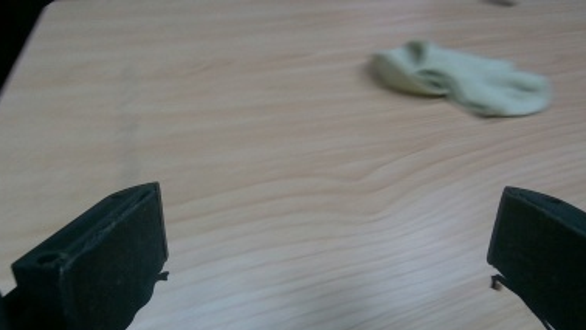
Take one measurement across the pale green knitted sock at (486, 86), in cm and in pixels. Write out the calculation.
Physical size: about 13.9 cm
Opposite edges: (373, 58), (549, 102)
Apparent size = sqrt((549 - 373)^2 + (102 - 58)^2) = 181 px
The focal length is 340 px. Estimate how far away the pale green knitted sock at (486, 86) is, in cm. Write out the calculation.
Distance from the camera = focal length * physical size / apparent size = 340 * 13.9 / 181 = 26.1 cm
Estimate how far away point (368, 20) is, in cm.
37.9
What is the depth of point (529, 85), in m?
0.26
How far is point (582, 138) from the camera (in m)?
0.23
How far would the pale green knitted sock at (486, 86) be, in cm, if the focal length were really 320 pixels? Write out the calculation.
Distance from the camera = focal length * physical size / apparent size = 320 * 13.9 / 181 = 24.6 cm
